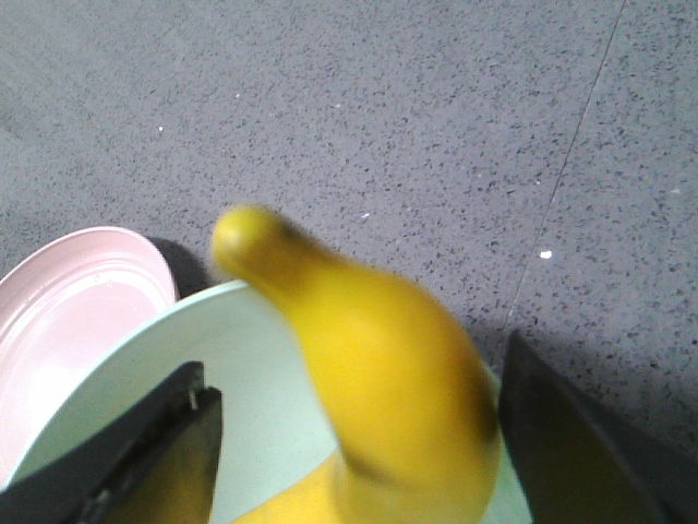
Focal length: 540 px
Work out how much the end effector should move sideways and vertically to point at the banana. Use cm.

right by 0.8; up by 1.1

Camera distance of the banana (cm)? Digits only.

10.2

